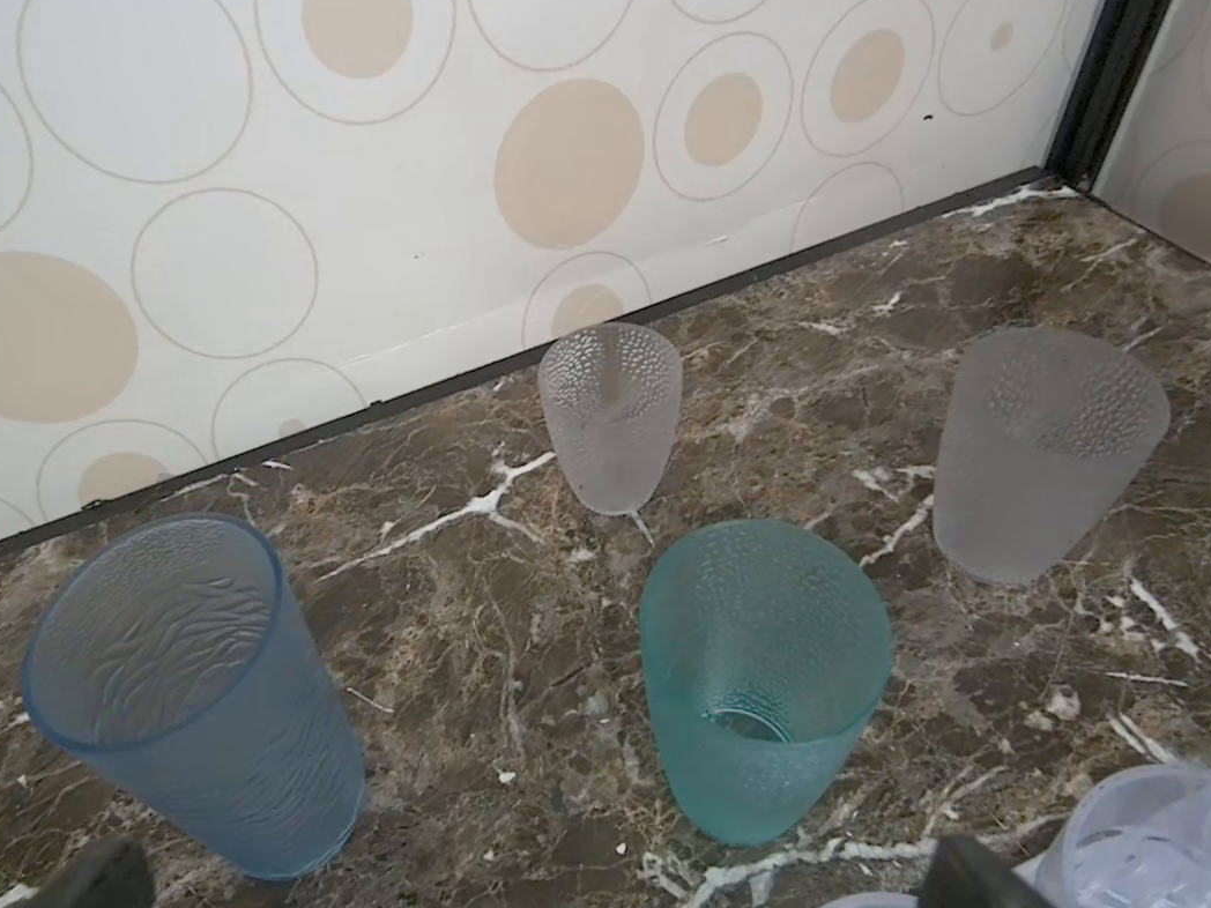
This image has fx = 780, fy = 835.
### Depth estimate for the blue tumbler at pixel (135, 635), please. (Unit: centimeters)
approximately 28.4 cm

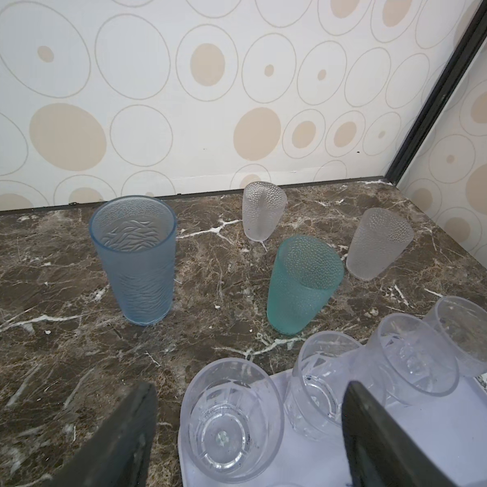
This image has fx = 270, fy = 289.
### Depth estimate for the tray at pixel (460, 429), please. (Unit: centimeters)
approximately 32.6 cm

